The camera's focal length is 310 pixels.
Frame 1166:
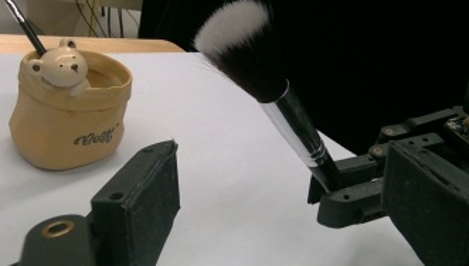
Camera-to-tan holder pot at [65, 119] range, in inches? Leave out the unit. 9.1
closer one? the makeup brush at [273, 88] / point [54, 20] makeup brush at [273, 88]
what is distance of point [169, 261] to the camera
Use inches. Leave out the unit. 8.8
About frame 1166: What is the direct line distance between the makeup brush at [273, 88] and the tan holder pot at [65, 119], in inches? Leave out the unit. 7.3
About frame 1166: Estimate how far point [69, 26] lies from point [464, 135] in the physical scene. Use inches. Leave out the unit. 71.2
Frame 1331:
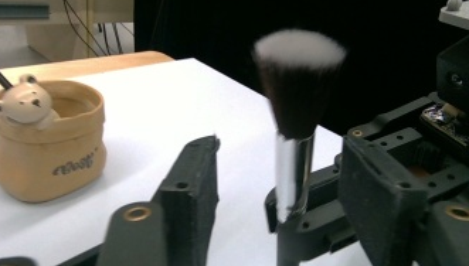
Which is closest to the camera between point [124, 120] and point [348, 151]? point [348, 151]
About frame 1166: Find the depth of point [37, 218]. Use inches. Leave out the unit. 8.5
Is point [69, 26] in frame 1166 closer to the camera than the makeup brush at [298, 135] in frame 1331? no
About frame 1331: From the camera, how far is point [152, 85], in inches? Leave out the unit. 19.2
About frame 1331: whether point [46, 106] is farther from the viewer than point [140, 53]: no
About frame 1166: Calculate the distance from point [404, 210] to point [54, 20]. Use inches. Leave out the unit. 78.3
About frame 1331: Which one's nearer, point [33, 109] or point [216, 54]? point [33, 109]
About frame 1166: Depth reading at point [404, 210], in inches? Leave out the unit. 3.5
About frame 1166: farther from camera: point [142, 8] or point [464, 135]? point [142, 8]
